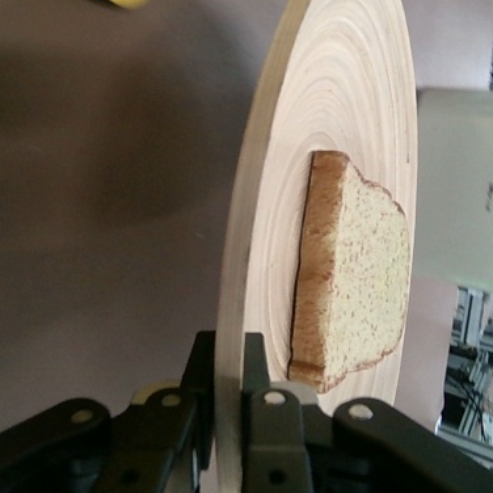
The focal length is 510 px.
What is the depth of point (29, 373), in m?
0.222
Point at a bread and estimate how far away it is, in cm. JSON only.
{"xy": [353, 278], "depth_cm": 25.1}
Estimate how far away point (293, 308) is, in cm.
23.8
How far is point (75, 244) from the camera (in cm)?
23.3
